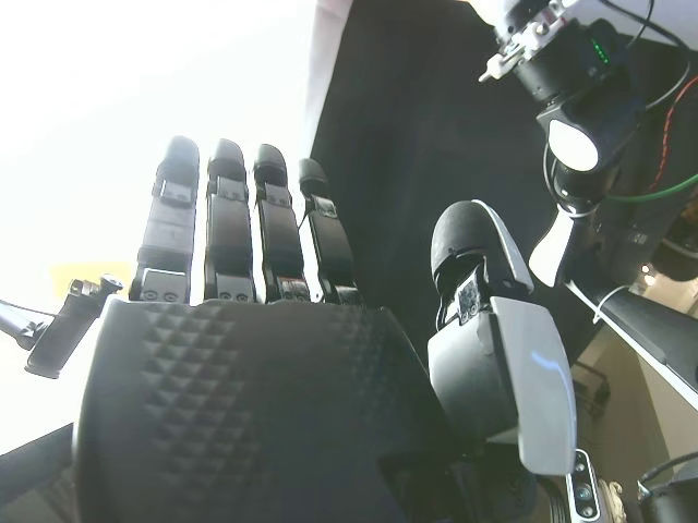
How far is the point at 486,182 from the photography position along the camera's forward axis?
74.6 cm

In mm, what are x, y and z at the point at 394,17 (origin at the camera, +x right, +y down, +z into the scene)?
(69, -421, 558)

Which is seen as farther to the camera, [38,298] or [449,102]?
[449,102]

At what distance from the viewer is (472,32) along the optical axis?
60.1 cm

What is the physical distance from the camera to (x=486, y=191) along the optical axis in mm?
758

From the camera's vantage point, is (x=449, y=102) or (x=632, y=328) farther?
(x=449, y=102)

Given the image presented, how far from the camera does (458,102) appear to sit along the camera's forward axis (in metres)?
0.659

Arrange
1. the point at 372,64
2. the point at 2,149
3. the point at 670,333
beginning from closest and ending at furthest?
the point at 2,149 → the point at 670,333 → the point at 372,64

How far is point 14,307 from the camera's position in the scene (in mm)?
303

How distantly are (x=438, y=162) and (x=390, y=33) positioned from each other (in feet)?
0.842

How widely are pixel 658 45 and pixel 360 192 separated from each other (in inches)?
22.71

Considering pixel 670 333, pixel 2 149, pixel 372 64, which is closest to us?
pixel 2 149

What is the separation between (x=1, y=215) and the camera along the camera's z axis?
273mm

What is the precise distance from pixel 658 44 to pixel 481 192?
37.8cm

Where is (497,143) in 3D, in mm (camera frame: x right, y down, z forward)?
(300, -266, 704)

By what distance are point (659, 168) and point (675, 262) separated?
0.427m

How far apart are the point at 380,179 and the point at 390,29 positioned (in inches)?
10.34

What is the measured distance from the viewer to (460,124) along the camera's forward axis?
680mm

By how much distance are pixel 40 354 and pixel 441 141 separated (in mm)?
693

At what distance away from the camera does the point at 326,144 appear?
649mm

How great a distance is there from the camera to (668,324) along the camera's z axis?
399 millimetres

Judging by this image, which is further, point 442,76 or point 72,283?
point 442,76

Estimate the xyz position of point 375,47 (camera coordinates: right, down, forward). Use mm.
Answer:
(39, -379, 571)
